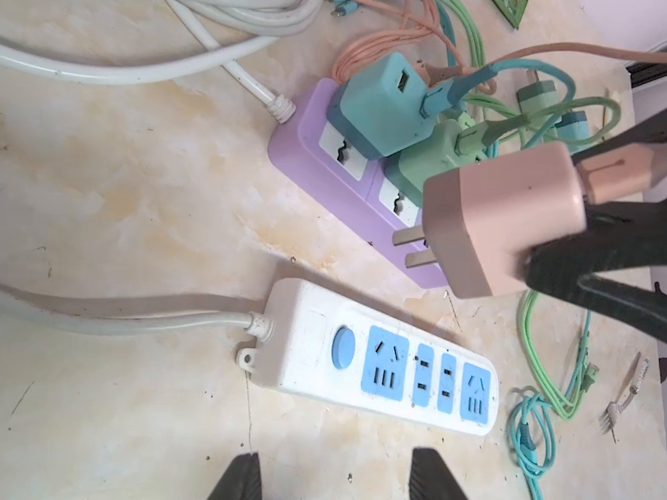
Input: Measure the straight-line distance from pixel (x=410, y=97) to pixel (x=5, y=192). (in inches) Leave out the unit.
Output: 7.1
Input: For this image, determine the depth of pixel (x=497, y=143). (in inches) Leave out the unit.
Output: 8.9
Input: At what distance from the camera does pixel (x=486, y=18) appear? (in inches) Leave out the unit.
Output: 16.9
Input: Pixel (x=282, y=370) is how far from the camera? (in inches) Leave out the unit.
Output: 7.8
